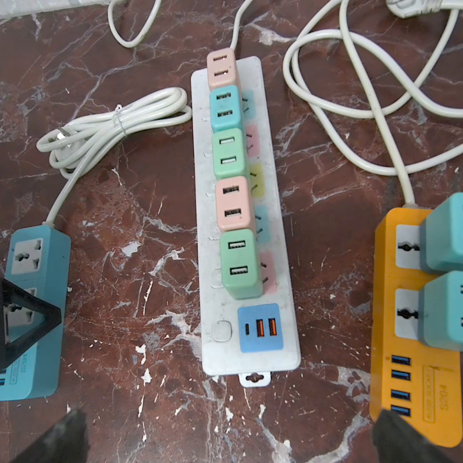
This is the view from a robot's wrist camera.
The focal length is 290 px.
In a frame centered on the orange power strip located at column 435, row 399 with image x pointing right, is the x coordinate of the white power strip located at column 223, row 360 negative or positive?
negative
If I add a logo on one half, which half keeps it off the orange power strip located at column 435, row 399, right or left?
left
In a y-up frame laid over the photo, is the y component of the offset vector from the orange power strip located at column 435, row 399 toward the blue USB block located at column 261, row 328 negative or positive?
positive
